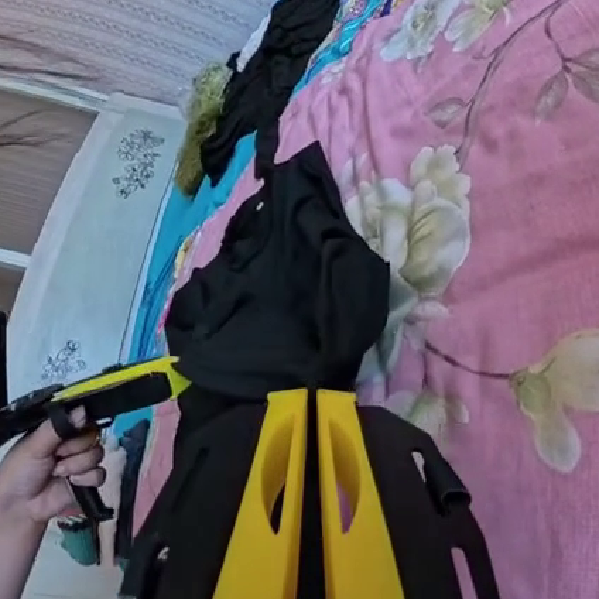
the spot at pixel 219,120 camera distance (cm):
107.3
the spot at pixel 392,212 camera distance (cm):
33.6
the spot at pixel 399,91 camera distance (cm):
37.3
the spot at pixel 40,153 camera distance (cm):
178.0
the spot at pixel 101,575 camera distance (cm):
125.9
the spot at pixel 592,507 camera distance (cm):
11.6
